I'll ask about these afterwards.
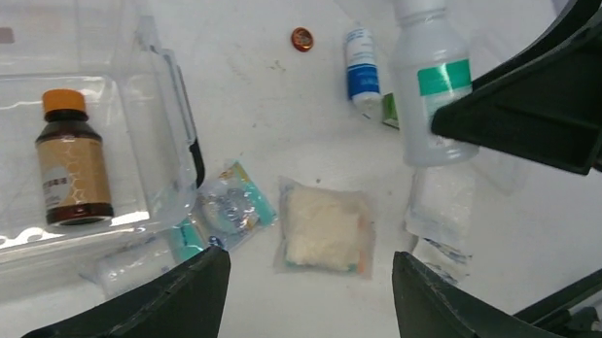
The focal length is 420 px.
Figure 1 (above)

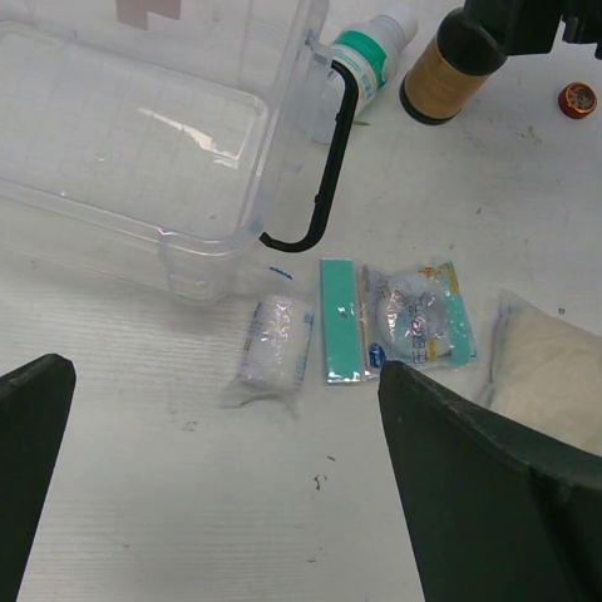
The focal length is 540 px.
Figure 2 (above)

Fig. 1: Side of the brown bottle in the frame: left.
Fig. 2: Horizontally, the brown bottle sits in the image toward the right.
